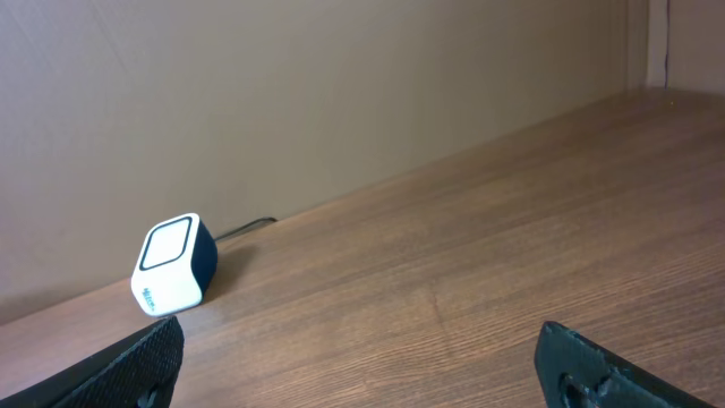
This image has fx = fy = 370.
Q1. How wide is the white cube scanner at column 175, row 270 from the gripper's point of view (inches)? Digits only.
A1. 4.0

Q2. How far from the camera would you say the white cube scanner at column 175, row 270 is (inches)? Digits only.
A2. 18.4

